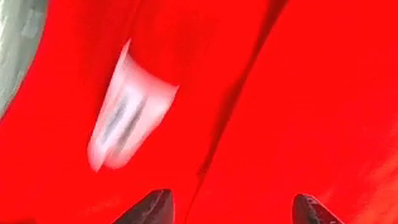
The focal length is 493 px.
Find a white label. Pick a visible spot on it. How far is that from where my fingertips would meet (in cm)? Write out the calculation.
Where the fingertips would meet: at (232, 204), depth ≈ 14.9 cm
White label: at (126, 118), depth ≈ 13.3 cm
Ahead = object depth - fingertip depth = 13.3 - 14.9 = -1.6 cm
Right of the fingertips ≈ -2.8 cm
Down from the fingertips ≈ -2.5 cm
Distance = √(ahead² + right² + down²) = √((-1.6)² + (-2.8)² + (-2.5)²) = 4.1 cm
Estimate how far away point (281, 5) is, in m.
0.16
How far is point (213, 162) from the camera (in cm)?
17.5
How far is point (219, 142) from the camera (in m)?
0.17
